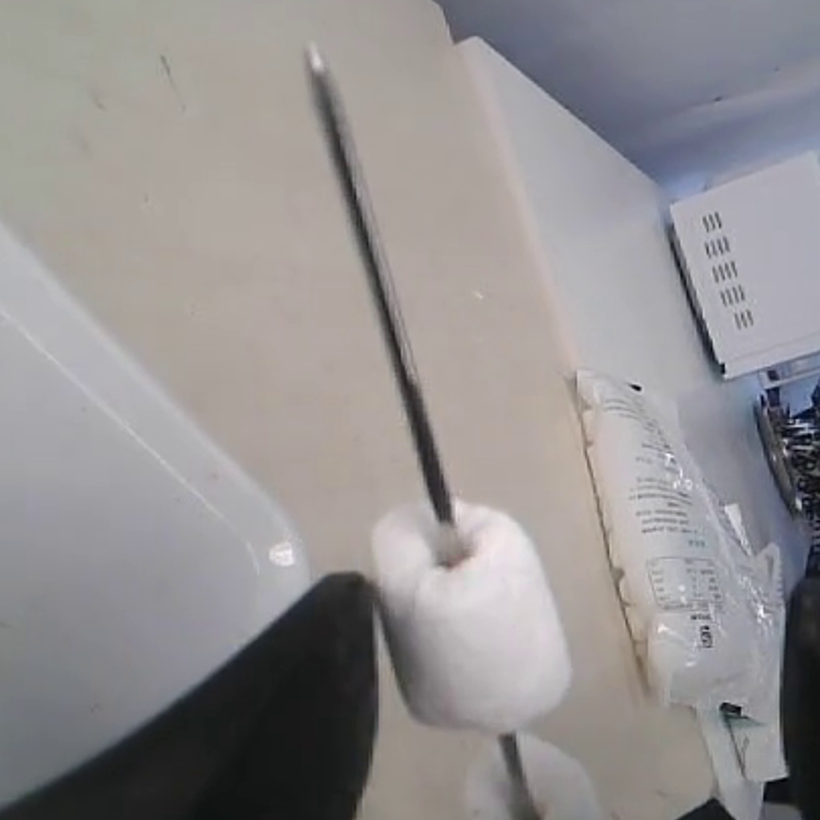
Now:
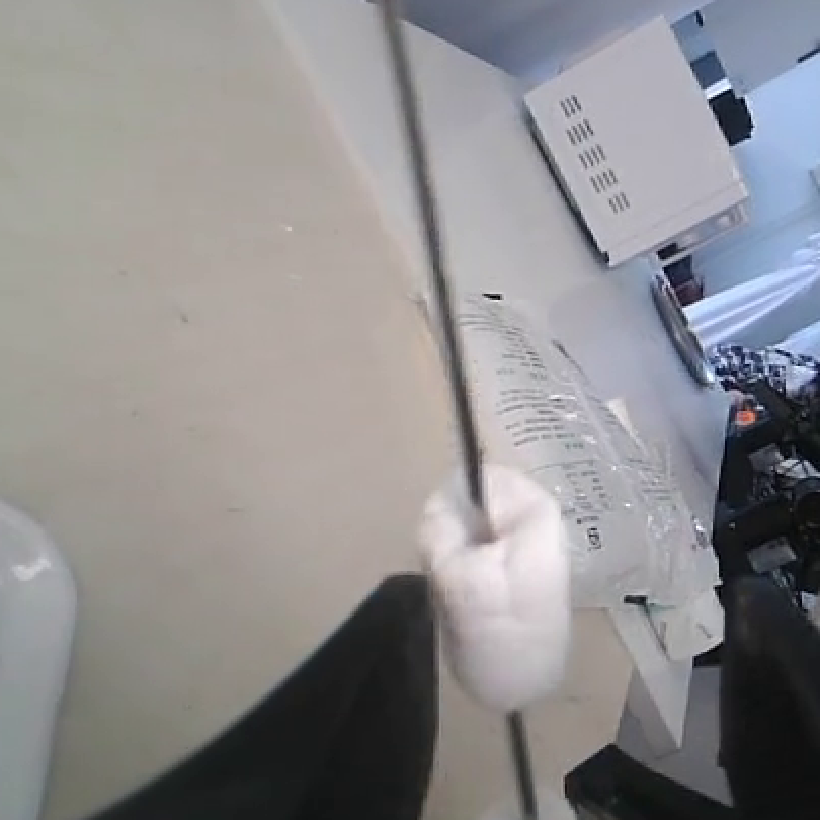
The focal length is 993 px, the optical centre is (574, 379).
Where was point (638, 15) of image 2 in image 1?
[790, 147]
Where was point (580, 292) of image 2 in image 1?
[696, 397]
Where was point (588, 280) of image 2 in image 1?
[703, 387]
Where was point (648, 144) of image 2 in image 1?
[781, 269]
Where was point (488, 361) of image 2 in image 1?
[629, 447]
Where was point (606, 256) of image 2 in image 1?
[722, 367]
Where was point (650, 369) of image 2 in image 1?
[748, 485]
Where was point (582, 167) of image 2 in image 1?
[713, 279]
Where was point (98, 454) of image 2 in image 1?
[331, 466]
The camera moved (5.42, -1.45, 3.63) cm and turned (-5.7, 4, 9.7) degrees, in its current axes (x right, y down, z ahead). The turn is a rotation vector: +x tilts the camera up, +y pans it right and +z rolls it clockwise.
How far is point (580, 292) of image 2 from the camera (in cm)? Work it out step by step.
In image 1: (696, 397)
Lens distortion: small
Without the rotation = (696, 397) rotated by (5.7, -4, -9.7) degrees = (620, 284)
Parallax in x = 620 − 580 = 40 px
Pixels from centre = 620 − 574 = 46 px
Depth = (focal length × move right − pixels from centre × move ahead) / parallax = (993 × 5.42 − 46 × 3.63) / 40 = (5382.06 − 166.98) / 40 = 5215.08 / 40 = 130.4 cm
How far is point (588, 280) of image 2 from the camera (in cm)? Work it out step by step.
In image 1: (703, 387)
Lens distortion: small
Without the rotation = (703, 387) rotated by (5.7, -4, -9.7) degrees = (625, 273)
Parallax in x = 625 − 588 = 37 px
Pixels from centre = 625 − 574 = 51 px
Depth = (focal length × move right − pixels from centre × move ahead) / parallax = (993 × 5.42 − 51 × 3.63) / 37 = (5382.06 − 185.13) / 37 = 5196.93 / 37 = 140.5 cm
